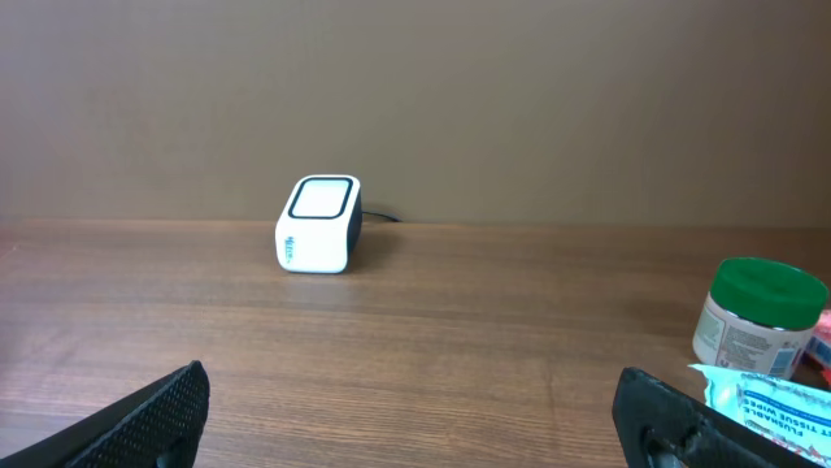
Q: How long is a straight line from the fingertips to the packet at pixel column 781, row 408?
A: ~309 millimeters
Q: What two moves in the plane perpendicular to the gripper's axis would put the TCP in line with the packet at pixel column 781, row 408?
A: right 239 millimeters, down 146 millimeters
